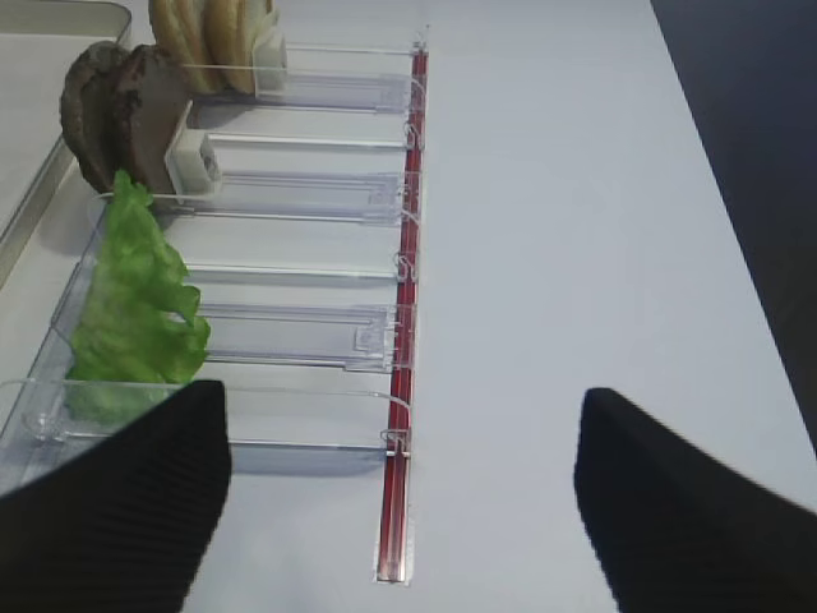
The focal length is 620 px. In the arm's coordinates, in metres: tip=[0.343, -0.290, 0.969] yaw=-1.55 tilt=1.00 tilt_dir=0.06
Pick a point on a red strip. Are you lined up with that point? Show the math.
Red strip: pixel (392, 520)
Where the gripper would land if lowered straight down: (428, 591)
Error right in the picture: about -0.016 m
Error up in the picture: about 0.029 m
Picture right, in the arm's axes = (cos(yaw), sin(yaw)) = (cos(-1.55), sin(-1.55)) = (0.021, -1.000)
Picture up, in the arm's axes = (-sin(yaw), cos(yaw)) = (1.000, 0.021)
Move = error right * picture right + error up * picture up = -0.016 * (0.021, -1.000) + 0.029 * (1.000, 0.021) = (0.029, 0.017) m
Target = tip + move = (0.343, -0.290) + (0.029, 0.017) = (0.372, -0.273) m
Length of the move = sqrt(0.029^2 + 0.017^2) = 0.034 m
Lined up (within 0.02 m)? 0.034 >= 0.02, so no
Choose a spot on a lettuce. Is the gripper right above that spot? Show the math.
Lettuce: pixel (141, 332)
Where the gripper would land if lowered straight down: (428, 591)
Error right in the picture: about -0.125 m
Error up in the picture: about 0.095 m
Picture right, in the arm's axes = (cos(yaw), sin(yaw)) = (cos(-1.55), sin(-1.55)) = (0.021, -1.000)
Picture up, in the arm's axes = (-sin(yaw), cos(yaw)) = (1.000, 0.021)
Move = error right * picture right + error up * picture up = -0.125 * (0.021, -1.000) + 0.095 * (1.000, 0.021) = (0.092, 0.127) m
Target = tip + move = (0.343, -0.290) + (0.092, 0.127) = (0.435, -0.163) m
Length of the move = sqrt(0.092^2 + 0.127^2) = 0.157 m
Lined up (within 0.02 m)? 0.157 >= 0.02, so no
